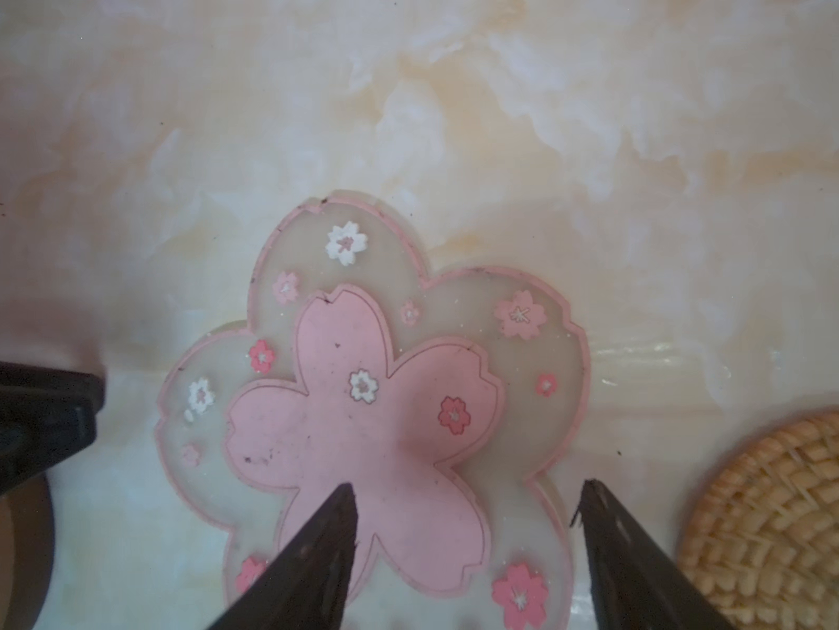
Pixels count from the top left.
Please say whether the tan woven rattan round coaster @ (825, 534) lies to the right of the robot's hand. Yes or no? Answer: yes
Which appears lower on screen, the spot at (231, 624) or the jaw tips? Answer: the spot at (231, 624)
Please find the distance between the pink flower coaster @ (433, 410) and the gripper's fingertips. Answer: 0.029 meters
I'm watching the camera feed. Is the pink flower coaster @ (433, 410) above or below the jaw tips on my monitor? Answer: above
